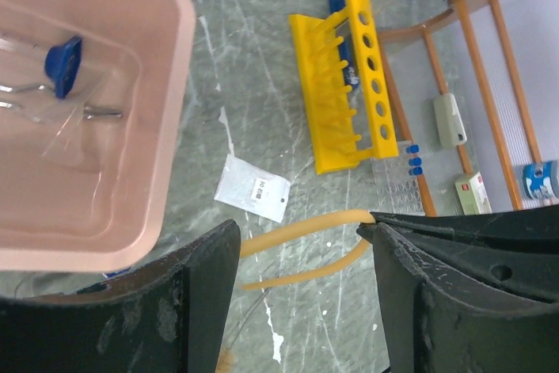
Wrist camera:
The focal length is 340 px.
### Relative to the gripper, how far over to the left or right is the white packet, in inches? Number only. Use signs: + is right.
-3.1

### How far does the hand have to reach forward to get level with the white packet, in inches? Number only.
7.3

